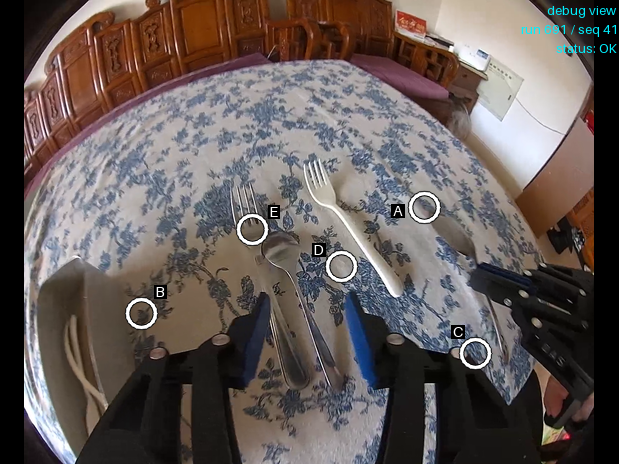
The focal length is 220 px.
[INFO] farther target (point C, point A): Point A
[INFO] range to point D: 183 mm
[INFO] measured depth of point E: 195 mm
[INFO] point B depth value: 148 mm
